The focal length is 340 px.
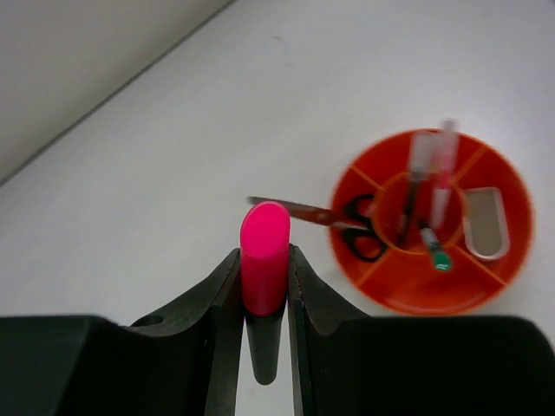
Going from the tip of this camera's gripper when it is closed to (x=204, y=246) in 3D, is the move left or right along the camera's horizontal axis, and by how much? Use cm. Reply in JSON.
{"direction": "left", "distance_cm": 9.5}

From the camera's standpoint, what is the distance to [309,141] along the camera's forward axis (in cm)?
42.9

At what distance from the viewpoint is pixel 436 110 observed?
0.371 m

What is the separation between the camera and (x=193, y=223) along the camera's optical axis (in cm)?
47.6

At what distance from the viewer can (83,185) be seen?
602mm

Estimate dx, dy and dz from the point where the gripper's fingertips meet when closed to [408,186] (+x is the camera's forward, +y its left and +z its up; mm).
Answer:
(103, -100, 37)

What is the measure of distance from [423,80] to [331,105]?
0.108m

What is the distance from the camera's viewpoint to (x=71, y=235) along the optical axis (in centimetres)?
58.5

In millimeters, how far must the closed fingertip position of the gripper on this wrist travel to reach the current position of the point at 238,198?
311

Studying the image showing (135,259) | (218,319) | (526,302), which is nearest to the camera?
(218,319)

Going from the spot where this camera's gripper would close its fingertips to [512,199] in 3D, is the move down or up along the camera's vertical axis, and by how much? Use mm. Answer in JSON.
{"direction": "up", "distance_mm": 27}

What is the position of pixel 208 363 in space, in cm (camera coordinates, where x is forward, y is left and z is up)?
(7.9, 1.6, -3.5)

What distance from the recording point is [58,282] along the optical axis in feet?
1.873

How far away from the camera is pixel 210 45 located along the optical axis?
0.547m

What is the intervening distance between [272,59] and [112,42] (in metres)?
0.275

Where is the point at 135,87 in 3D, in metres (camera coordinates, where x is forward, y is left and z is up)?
(0.605, 0.255, 0.220)

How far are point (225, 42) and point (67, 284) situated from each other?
0.470 m

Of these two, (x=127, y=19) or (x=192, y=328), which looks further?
(x=127, y=19)

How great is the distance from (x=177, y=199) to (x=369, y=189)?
305 millimetres

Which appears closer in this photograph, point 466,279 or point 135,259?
point 466,279

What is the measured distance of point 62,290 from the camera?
0.561 m

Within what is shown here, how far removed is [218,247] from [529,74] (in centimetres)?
39.5

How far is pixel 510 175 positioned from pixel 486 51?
0.192 meters

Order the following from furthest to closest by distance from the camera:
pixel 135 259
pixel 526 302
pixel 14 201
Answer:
pixel 14 201, pixel 135 259, pixel 526 302

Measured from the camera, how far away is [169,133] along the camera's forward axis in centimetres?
54.0

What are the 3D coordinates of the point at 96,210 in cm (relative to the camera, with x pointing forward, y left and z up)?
(57.1, 30.6, 0.1)

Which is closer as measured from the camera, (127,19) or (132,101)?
(127,19)
